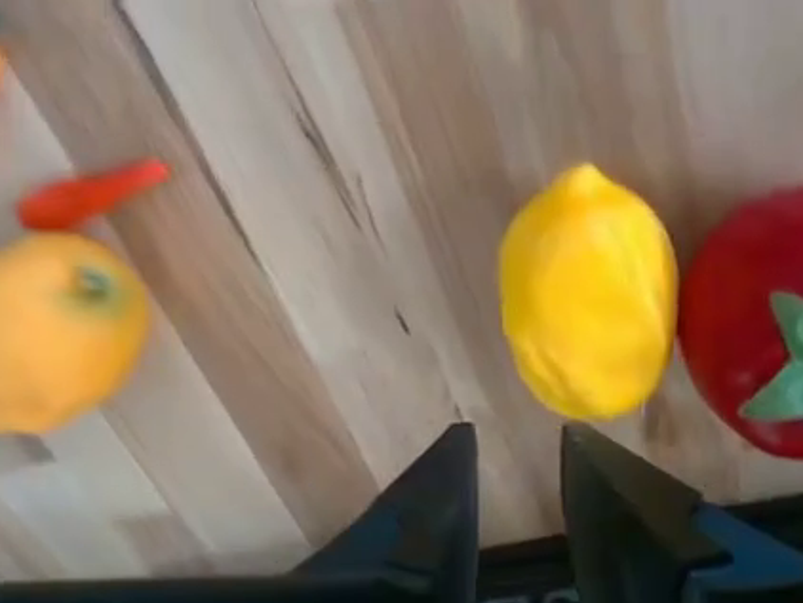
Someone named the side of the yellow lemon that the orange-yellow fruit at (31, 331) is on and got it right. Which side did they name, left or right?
left
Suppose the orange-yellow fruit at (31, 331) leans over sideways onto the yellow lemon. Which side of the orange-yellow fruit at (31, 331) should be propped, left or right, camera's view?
right
